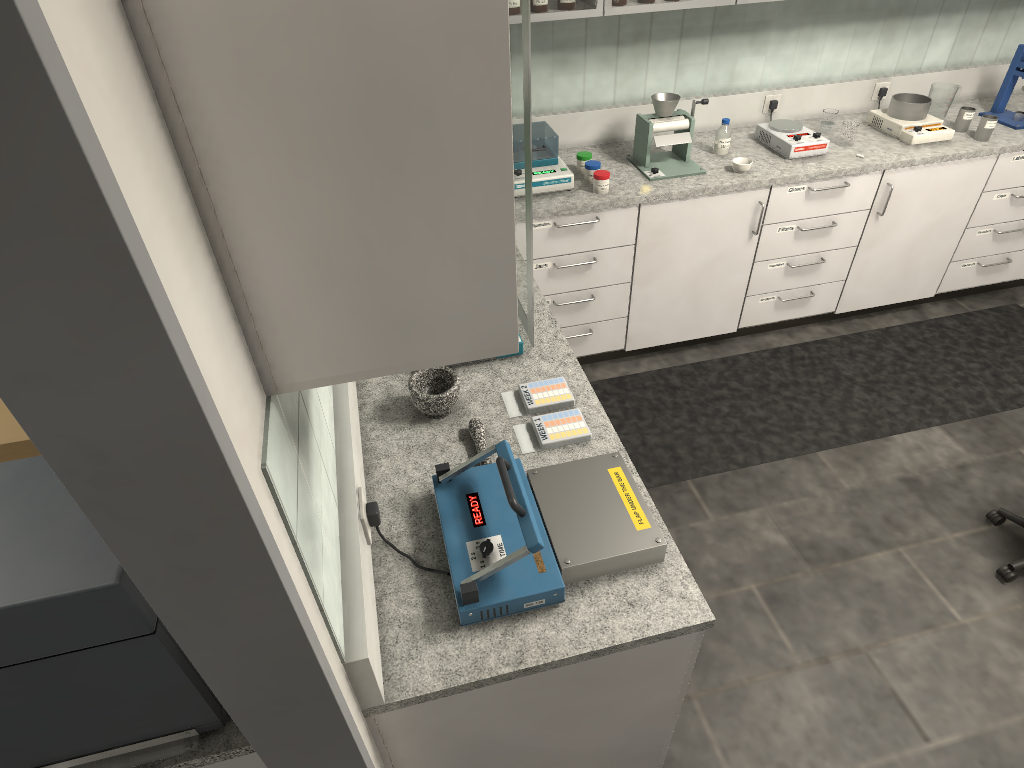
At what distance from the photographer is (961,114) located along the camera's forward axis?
9.875 ft

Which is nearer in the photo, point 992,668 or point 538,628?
point 538,628

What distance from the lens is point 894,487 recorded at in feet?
8.400

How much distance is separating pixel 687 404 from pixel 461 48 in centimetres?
255.5

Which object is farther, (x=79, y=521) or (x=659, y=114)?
(x=659, y=114)

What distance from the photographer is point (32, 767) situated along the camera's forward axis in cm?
100.6

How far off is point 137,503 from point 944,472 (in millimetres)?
2943

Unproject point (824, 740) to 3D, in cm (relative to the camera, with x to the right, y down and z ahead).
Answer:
(90.3, 103.0, 185.4)

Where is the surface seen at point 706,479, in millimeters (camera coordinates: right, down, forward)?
(795, 390, 2623)

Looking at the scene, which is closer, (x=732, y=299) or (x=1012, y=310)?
(x=732, y=299)

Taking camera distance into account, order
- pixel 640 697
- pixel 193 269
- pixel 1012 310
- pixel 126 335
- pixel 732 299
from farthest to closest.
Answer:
pixel 1012 310 > pixel 732 299 > pixel 640 697 > pixel 193 269 > pixel 126 335

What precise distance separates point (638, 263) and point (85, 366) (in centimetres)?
257.2

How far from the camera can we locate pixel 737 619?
2.149 metres

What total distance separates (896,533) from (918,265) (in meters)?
1.564

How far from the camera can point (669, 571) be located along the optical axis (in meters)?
1.268

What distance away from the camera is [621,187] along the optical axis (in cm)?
268.3

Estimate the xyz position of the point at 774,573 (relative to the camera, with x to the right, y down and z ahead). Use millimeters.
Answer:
(932, 673, 2279)

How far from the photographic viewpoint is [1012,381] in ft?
9.911

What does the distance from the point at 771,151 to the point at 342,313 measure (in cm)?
277.7

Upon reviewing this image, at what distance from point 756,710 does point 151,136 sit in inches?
82.60

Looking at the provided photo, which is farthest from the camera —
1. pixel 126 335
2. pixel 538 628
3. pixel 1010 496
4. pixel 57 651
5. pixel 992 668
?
pixel 1010 496

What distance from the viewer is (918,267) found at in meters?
3.252

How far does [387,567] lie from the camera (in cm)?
129.5
